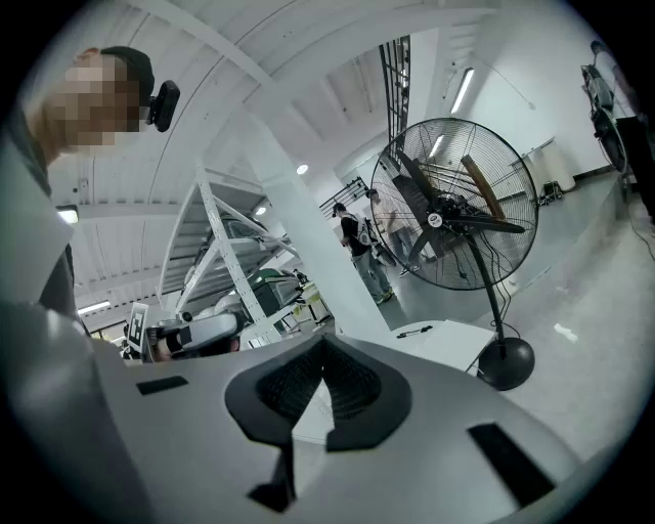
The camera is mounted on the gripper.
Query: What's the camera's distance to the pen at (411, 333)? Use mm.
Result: Approx. 579 millimetres
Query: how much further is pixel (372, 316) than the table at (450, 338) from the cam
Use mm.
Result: Approx. 513 millimetres
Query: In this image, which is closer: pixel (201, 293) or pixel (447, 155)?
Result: Pixel (447, 155)
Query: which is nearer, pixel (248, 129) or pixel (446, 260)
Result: Pixel (446, 260)
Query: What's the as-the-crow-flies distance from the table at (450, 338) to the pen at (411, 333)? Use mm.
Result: Approx. 181 millimetres
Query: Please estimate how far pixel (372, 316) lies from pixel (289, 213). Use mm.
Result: Approx. 862 millimetres
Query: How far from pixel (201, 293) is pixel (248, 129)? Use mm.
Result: Approx. 1478 millimetres
